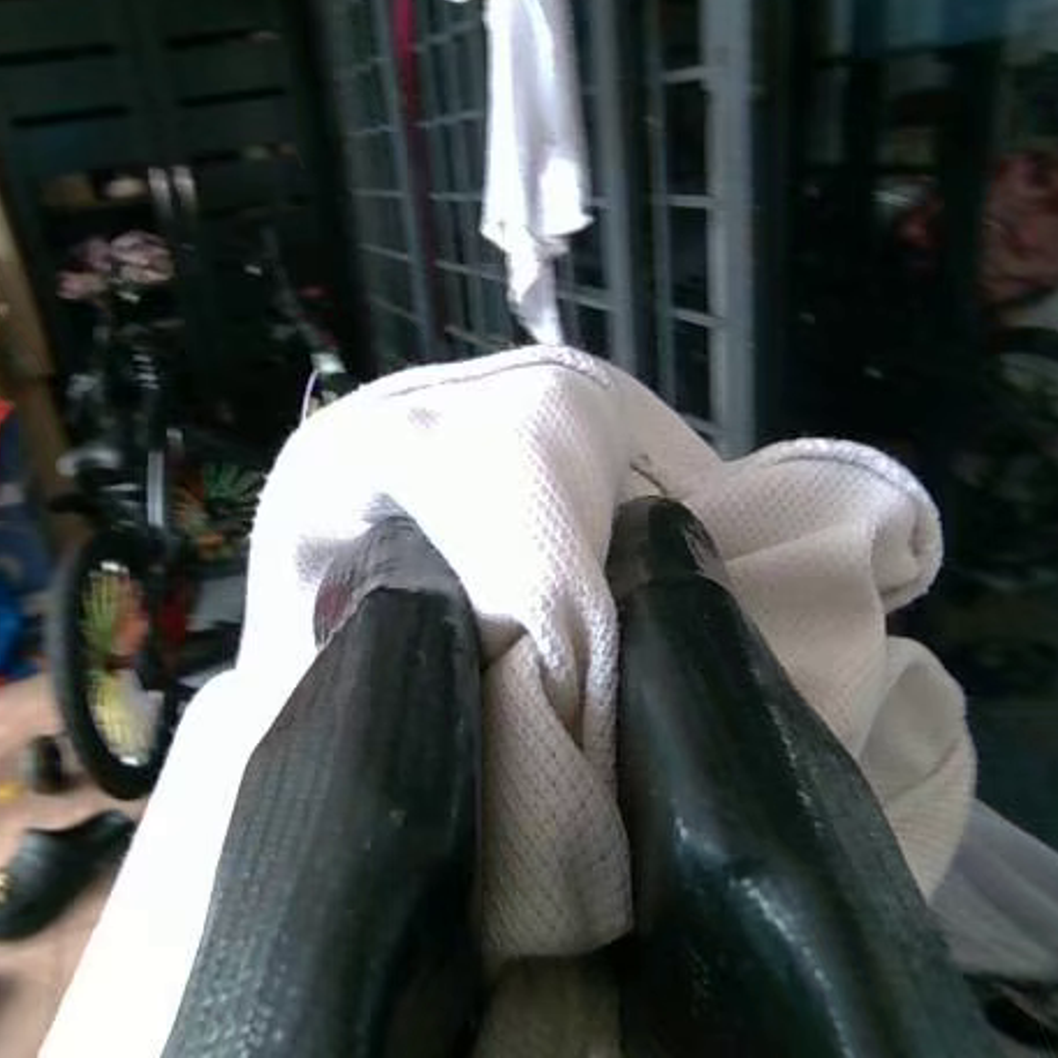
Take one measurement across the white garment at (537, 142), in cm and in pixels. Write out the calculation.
Real size ≈ 11.3 cm
Edges: (486, 148), (583, 137)
Size in the image = √((583 − 486)² + (148 − 137)²) = 98 px
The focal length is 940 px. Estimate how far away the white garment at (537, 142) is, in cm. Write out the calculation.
Distance = focal length × real size ÷ size in the image = 940 × 11.3 ÷ 98 = 108.4 cm
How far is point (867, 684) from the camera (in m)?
0.099
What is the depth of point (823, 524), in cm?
10.2
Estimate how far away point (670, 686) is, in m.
0.064
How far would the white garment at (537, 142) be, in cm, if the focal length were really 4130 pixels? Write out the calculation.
Distance = focal length × real size ÷ size in the image = 4130 × 11.3 ÷ 98 = 476.2 cm
